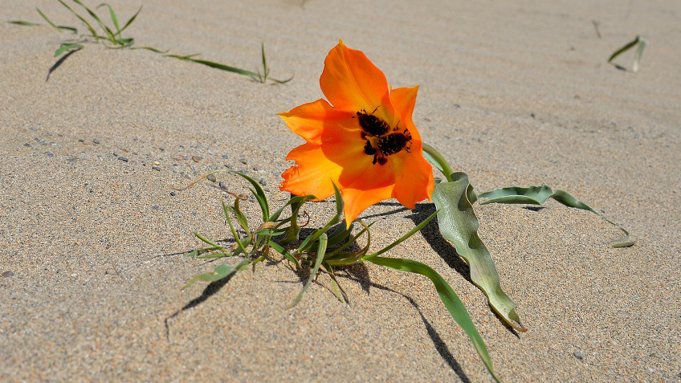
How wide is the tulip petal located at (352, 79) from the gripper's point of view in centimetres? 2.5
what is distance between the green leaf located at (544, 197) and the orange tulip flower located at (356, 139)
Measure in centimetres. 12.4
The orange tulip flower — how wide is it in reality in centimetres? 7.1
